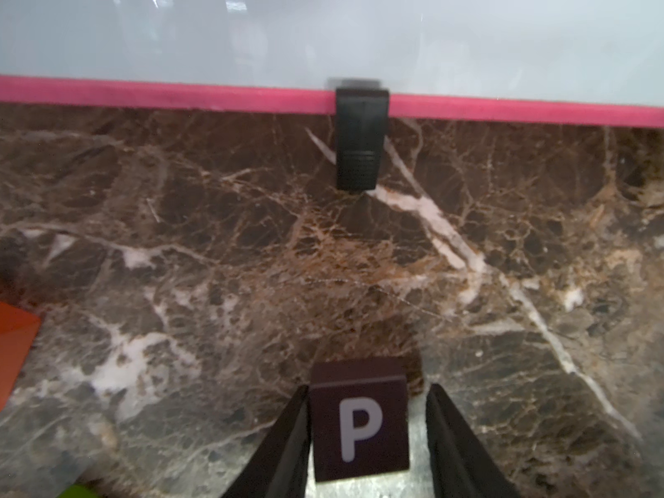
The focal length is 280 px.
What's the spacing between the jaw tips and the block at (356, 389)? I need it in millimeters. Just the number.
14
